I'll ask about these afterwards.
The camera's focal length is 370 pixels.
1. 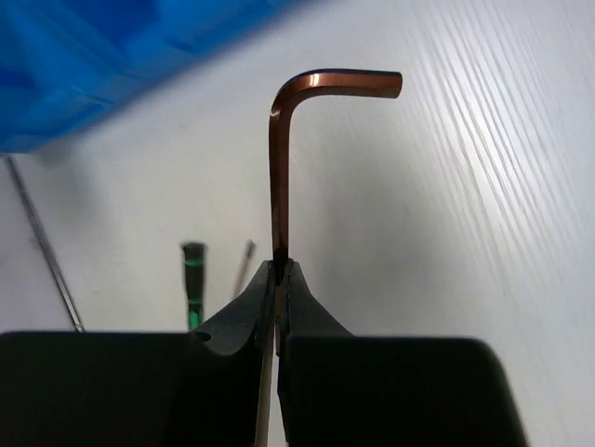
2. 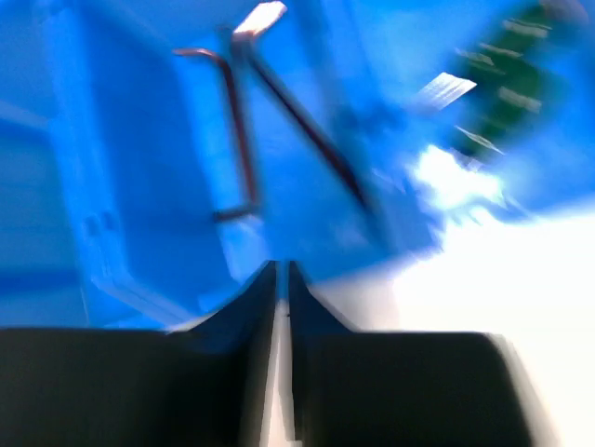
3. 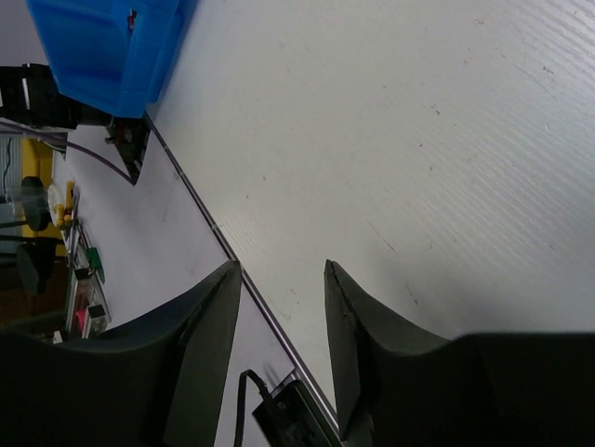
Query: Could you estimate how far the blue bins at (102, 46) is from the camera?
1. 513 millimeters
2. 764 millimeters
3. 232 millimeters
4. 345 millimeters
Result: 1
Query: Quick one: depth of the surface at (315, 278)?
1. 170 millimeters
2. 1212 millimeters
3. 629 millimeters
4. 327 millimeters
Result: 4
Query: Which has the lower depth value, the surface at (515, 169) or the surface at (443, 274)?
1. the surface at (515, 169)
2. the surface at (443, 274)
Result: 1
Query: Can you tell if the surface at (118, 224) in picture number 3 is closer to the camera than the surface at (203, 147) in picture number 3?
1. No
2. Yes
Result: 1
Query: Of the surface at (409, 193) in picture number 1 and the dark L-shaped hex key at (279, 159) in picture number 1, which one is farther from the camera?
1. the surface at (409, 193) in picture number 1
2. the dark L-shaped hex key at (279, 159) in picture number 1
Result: 1
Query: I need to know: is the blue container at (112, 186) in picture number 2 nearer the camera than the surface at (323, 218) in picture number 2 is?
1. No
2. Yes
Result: 2
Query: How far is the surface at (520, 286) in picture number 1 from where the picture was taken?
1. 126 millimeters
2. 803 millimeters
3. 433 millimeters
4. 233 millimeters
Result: 4
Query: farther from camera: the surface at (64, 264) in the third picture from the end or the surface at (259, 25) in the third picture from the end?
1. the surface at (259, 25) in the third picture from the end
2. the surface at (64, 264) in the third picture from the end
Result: 2
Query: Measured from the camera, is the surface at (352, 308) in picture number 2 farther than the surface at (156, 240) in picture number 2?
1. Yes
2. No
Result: 1
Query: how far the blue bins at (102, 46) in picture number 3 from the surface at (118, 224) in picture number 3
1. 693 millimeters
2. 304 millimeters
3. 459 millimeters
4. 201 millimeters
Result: 2
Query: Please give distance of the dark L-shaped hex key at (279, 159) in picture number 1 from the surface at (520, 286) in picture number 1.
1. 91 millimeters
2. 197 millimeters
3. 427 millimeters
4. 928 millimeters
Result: 2
